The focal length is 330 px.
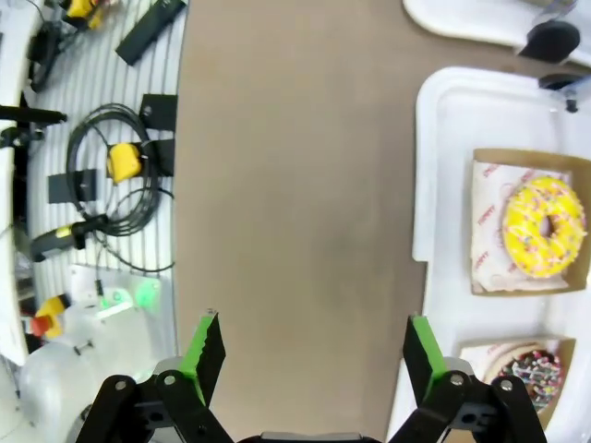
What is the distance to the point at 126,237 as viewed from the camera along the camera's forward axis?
54.1 centimetres

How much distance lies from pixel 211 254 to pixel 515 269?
12.55 inches

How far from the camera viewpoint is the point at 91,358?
0.394m

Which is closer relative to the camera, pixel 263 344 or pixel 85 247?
pixel 263 344

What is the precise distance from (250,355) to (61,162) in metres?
0.550

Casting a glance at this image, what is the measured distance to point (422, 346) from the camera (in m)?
0.107

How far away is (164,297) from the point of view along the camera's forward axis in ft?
1.760

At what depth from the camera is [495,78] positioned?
25.1cm

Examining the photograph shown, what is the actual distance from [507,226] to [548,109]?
0.454 ft

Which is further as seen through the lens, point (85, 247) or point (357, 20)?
point (85, 247)

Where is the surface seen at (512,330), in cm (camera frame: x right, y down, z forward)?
(22.8, 10.8, 29.1)

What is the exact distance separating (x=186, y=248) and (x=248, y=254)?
74mm

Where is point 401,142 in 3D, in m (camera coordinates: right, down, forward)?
(0.100, -0.082, 0.302)

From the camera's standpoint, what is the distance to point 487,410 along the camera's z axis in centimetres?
7.8

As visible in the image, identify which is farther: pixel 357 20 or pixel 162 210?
pixel 162 210

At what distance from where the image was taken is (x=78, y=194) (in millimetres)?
535

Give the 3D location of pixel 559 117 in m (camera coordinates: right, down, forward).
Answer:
(0.272, -0.115, 0.256)

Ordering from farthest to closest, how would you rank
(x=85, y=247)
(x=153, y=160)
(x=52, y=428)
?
(x=85, y=247) → (x=153, y=160) → (x=52, y=428)

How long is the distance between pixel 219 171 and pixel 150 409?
0.924ft

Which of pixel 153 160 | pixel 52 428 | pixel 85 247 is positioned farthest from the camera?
pixel 85 247

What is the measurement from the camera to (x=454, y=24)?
254 mm

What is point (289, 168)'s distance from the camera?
1.072 ft

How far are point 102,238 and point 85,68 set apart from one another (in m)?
0.356
